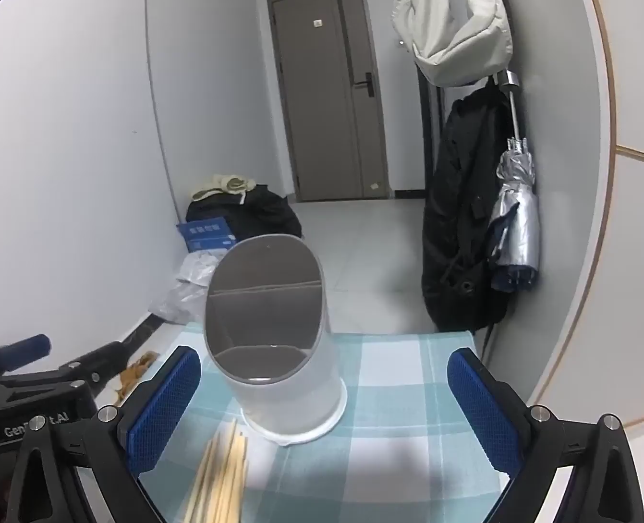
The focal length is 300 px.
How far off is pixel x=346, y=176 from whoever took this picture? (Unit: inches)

100 in.

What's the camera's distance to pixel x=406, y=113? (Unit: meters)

2.12 m.

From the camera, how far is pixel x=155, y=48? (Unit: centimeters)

101 cm.

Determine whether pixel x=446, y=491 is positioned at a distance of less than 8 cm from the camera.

No.

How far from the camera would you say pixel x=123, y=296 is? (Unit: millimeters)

1008 mm.

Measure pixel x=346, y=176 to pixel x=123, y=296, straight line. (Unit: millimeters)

2043 mm.

